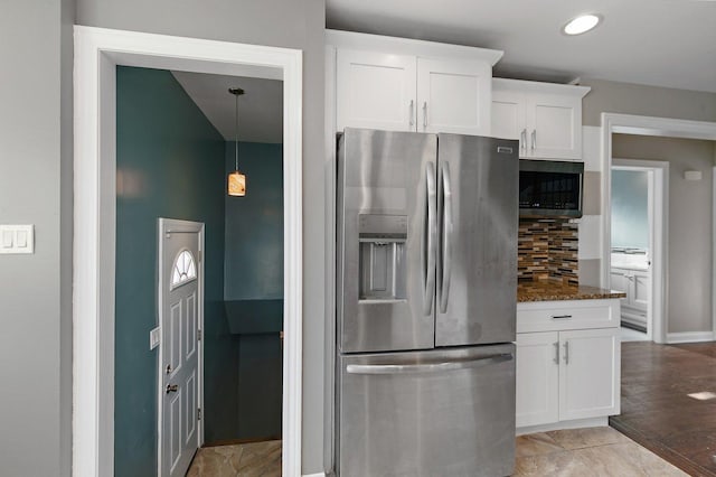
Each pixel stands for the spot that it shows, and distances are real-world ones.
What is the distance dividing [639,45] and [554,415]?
251 centimetres

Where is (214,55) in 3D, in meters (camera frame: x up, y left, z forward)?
(0.88, 0.69, 1.85)

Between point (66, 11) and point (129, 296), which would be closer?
point (66, 11)

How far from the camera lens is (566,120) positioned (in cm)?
292

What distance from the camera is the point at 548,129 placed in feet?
9.42

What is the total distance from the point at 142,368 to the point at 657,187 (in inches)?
222

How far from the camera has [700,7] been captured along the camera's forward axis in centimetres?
212

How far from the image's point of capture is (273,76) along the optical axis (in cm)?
202

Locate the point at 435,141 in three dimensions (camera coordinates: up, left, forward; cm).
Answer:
(48, -39, 193)

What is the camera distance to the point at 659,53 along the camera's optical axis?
266 cm

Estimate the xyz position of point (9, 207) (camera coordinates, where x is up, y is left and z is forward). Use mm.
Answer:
(123, 1396, 1546)

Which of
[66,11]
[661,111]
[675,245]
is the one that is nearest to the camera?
[66,11]

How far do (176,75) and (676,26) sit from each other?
126 inches

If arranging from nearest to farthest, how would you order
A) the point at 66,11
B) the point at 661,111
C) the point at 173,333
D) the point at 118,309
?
the point at 66,11
the point at 118,309
the point at 173,333
the point at 661,111

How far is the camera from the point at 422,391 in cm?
194

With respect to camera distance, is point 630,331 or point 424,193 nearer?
point 424,193

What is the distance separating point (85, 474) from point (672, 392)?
423 cm

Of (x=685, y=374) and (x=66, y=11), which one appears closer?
(x=66, y=11)

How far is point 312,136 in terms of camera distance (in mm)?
1984

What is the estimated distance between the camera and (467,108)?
238cm

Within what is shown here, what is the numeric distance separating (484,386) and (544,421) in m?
0.86

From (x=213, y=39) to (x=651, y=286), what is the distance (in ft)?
17.8

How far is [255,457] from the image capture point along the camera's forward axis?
2.85 meters
